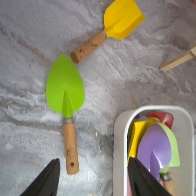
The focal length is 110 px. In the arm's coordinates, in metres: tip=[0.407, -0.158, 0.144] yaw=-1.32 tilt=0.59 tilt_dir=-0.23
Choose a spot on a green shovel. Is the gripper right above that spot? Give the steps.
Green shovel: pixel (65, 87)
Spot straight below the gripper: (76, 132)
Gap right in the image ≈ -0.020 m
Gap up in the image ≈ 0.077 m
Image right, in the arm's axes = (cos(yaw), sin(yaw)) = (cos(-1.32), sin(-1.32)) = (0.248, -0.969)
Image up, in the arm's axes = (-sin(yaw), cos(yaw)) = (0.969, 0.248)
Move = gap right × image right + gap up × image up = -0.020 × (0.248, -0.969) + 0.077 × (0.969, 0.248) = (0.070, 0.038) m
Target = tip + move = (0.407, -0.158) + (0.070, 0.038) = (0.477, -0.120) m
Distance to move = √(0.070² + 0.038²) = 0.080 m
Lined up (within 0.02 m)? 0.080 ≥ 0.02, so no
